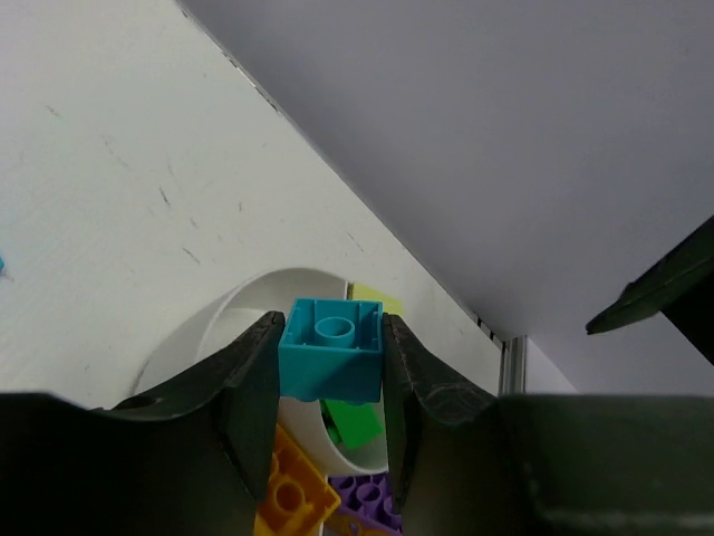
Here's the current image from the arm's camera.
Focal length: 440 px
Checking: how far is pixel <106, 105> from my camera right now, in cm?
29

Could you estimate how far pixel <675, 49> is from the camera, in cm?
35

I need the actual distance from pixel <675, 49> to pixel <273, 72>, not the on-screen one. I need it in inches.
14

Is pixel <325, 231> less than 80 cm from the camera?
Yes.

